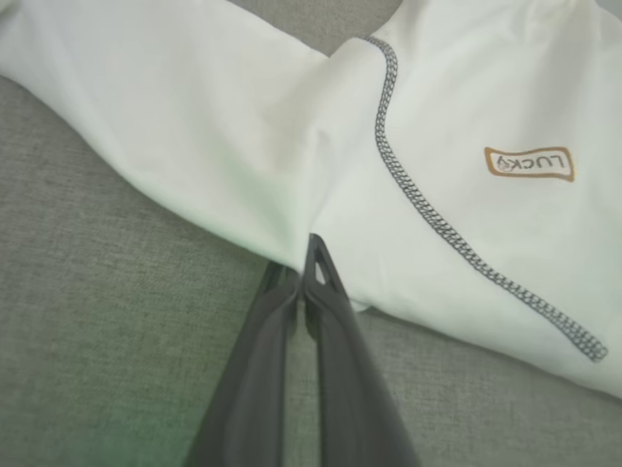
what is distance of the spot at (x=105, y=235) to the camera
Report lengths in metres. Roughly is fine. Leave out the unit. 0.10
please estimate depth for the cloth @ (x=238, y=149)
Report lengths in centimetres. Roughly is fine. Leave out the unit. 11
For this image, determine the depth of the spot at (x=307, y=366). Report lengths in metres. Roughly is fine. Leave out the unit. 0.11
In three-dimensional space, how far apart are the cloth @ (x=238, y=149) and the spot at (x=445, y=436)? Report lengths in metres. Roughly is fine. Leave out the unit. 0.12
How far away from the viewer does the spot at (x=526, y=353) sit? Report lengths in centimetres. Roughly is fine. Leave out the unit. 12
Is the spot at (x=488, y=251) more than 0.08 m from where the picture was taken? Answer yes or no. yes
